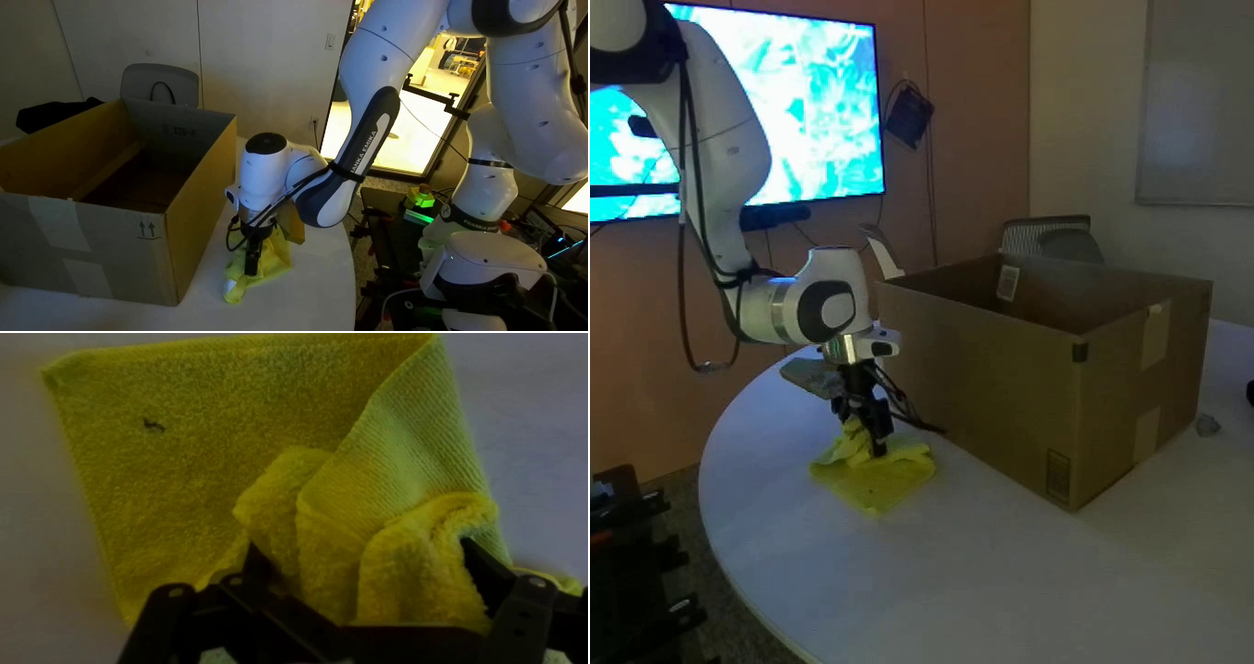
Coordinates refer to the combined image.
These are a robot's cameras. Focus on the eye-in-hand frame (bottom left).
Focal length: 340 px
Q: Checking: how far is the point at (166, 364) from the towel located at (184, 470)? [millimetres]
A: 47 millimeters
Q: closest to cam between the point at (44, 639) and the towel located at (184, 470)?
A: the towel located at (184, 470)
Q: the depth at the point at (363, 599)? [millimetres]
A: 124 millimeters
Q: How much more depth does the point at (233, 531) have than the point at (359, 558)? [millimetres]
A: 37 millimeters
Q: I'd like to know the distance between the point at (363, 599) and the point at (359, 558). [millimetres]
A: 15 millimeters
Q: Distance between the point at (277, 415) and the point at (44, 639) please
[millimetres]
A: 197 millimeters
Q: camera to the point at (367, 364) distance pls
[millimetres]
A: 142 millimeters
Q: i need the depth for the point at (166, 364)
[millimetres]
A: 146 millimeters
